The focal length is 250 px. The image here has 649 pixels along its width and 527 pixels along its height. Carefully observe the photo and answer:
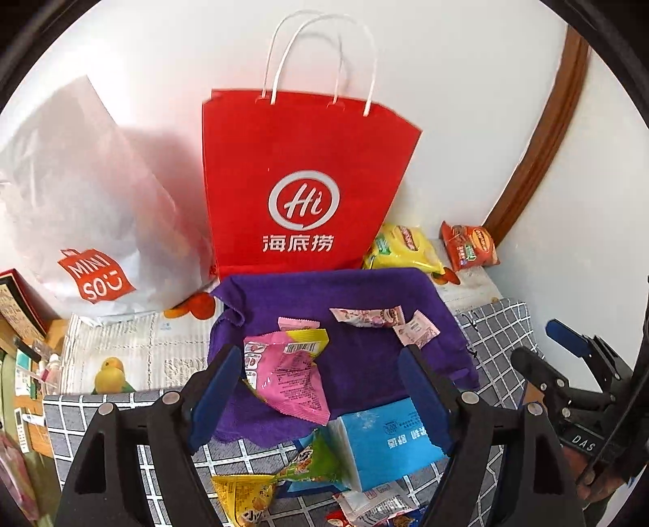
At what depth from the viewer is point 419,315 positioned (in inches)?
14.84

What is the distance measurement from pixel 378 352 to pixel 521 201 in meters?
0.569

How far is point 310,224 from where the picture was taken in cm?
31.2

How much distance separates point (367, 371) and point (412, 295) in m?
0.165

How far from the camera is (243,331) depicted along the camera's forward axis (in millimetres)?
316

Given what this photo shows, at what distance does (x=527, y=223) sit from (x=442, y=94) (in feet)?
1.441

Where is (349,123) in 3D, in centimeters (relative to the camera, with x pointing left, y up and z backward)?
(-2.9, 15.8, -21.2)

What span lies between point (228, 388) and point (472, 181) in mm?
602

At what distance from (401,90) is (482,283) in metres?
0.455

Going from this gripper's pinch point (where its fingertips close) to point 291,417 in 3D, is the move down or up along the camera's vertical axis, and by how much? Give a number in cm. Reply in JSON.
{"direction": "down", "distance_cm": 10.5}

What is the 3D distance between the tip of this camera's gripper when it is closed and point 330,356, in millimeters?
201

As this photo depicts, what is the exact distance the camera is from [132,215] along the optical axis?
190 millimetres

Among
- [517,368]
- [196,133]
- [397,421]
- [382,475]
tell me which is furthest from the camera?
[196,133]

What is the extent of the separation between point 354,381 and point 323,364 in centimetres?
4.6

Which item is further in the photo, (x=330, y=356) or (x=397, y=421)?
(x=330, y=356)

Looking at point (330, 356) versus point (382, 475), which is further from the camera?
point (330, 356)

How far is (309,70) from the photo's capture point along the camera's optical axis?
9.11 inches

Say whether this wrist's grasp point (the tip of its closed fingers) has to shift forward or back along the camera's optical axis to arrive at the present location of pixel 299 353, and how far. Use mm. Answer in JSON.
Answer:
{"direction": "forward", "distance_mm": 116}

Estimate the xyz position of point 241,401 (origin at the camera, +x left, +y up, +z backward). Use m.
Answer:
(0.083, -0.127, -0.234)

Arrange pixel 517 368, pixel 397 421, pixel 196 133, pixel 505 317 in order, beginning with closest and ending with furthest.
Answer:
pixel 517 368
pixel 397 421
pixel 196 133
pixel 505 317

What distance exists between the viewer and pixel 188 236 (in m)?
0.299

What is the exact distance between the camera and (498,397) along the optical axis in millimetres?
305

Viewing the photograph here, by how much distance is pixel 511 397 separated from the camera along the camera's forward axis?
30.8cm

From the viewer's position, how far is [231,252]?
0.315 meters

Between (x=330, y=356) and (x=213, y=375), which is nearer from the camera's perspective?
(x=213, y=375)

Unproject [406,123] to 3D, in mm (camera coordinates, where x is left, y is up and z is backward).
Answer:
(-92, 170, -217)

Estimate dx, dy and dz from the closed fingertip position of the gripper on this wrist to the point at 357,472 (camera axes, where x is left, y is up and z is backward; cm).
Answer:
(-3.6, -14.8, -5.5)
